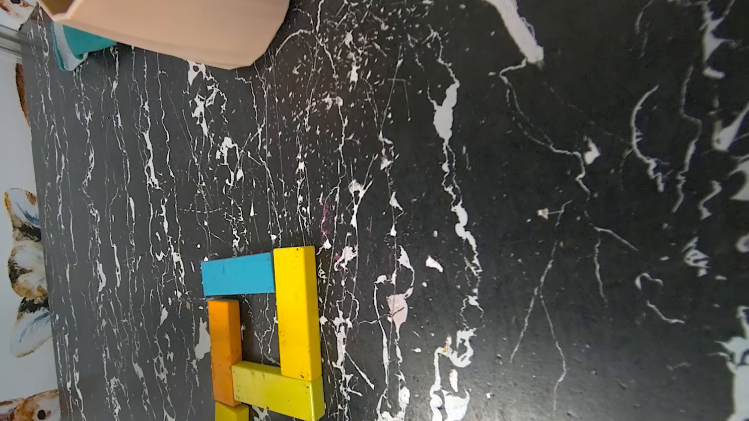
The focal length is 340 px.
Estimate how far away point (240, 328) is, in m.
0.30
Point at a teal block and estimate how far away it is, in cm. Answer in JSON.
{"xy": [242, 274], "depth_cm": 27.6}
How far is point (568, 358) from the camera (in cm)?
16.5
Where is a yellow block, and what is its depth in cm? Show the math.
Pixel: (288, 396)
Opposite edges: (273, 411), (282, 374)
Span in pixels = √((282 - 273)² + (411 - 374)²) = 38 px
Physical span ≈ 3.0 cm
Depth = focal length × physical span / span in pixels = 340 × 3.0 / 38 = 26.8 cm
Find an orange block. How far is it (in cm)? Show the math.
Pixel: (224, 308)
Opposite edges: (223, 299), (229, 405)
Span in pixels = √((229 - 223)² + (405 - 299)²) = 106 px
Physical span ≈ 8.8 cm
Depth = focal length × physical span / span in pixels = 340 × 8.8 / 106 = 28.2 cm
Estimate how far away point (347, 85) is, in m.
0.23
